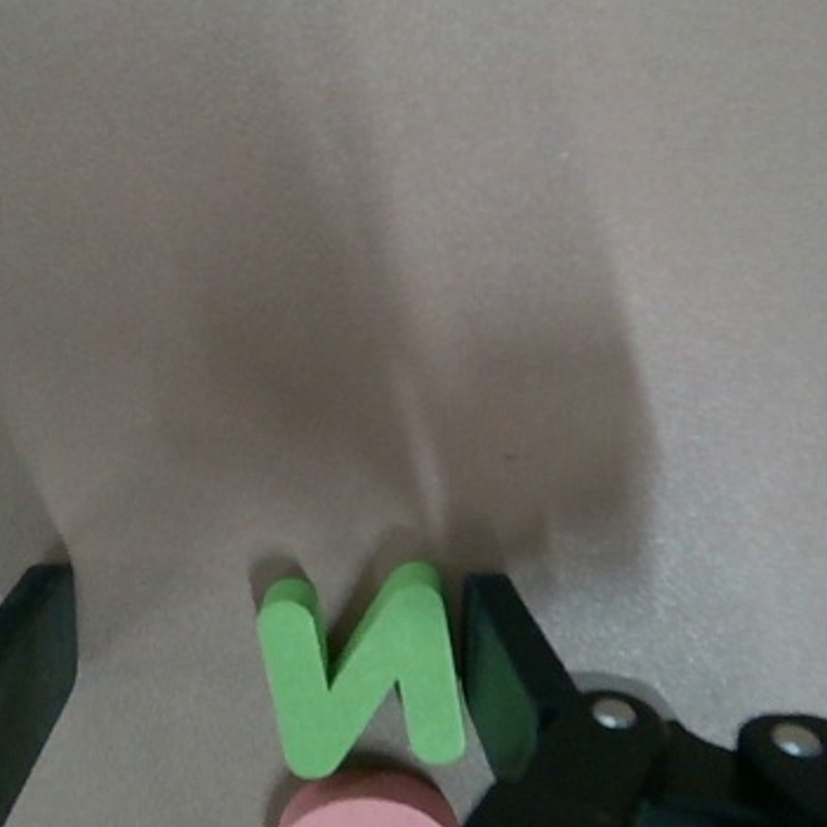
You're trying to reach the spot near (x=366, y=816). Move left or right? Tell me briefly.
Right, I think.

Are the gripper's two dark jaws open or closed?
The jaws are open.

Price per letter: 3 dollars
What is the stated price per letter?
3 dollars

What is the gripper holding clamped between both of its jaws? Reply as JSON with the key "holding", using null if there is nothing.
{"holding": null}

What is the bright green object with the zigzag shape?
It is a letter that looks like an N or a backwards N.

